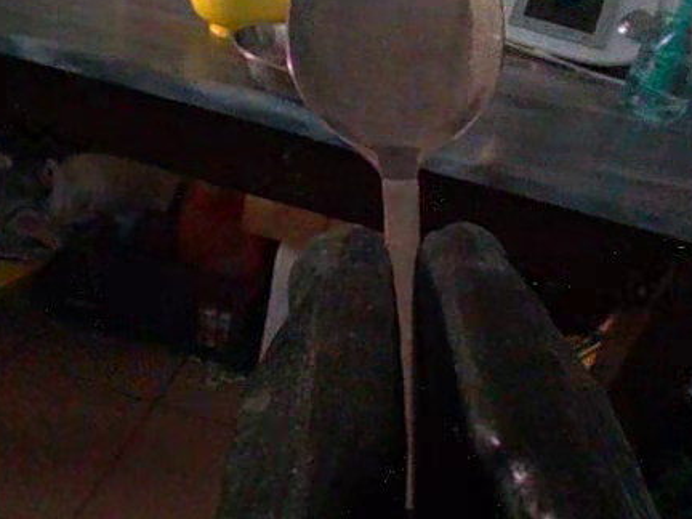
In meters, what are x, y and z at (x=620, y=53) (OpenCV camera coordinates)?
(0.323, -0.242, 0.736)

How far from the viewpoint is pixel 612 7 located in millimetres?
747

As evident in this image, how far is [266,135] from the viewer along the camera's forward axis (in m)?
0.472

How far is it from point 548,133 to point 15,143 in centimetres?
85.7

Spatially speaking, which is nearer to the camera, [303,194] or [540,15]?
[303,194]

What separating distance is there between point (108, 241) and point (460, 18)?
3.686ft

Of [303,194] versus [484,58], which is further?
[303,194]

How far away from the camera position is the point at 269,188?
0.507 m

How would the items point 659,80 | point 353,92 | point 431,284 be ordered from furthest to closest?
point 659,80
point 353,92
point 431,284

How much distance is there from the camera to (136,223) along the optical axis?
1.129 metres

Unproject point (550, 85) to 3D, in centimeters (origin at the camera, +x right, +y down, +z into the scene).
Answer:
(22.0, -18.8, 68.1)

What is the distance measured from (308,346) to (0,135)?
110.6 centimetres

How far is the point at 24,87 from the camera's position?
498 millimetres

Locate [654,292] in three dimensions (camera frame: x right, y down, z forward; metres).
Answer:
(0.230, 0.024, 0.475)

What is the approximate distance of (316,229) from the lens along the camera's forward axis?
1.021 m

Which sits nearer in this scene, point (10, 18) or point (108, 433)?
point (10, 18)

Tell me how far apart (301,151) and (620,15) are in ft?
1.637

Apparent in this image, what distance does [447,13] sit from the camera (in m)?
0.116

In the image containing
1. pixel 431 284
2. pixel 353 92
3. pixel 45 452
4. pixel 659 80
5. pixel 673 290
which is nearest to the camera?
pixel 431 284

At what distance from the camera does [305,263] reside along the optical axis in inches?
3.56

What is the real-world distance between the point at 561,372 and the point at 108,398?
113.2 centimetres

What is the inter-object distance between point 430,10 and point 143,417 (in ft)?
3.492

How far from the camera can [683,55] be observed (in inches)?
24.06
